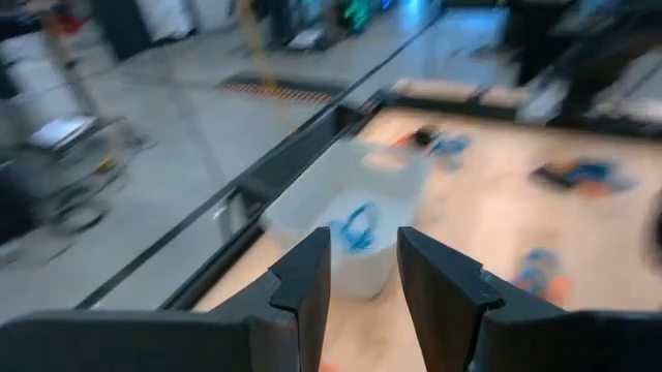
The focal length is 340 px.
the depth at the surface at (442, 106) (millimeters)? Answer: The camera is 697 mm from the surface at (442, 106).
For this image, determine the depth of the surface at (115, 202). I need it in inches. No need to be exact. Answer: Its depth is about 81 in.
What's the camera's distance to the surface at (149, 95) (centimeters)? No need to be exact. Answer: About 355 cm from the camera.
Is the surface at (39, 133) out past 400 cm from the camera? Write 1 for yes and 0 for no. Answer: 0
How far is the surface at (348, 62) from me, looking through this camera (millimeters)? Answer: The surface at (348, 62) sits about 3840 mm away.
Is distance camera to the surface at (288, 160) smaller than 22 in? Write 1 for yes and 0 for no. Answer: 0
